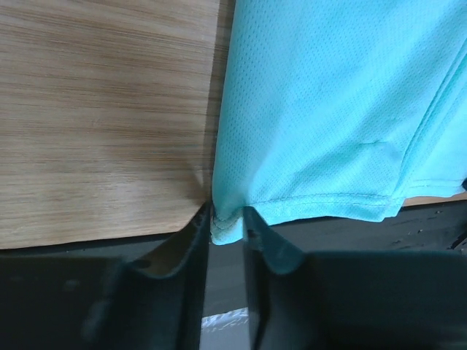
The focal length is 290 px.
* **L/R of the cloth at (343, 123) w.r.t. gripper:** right
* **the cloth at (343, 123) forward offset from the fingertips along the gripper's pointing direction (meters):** 0.03
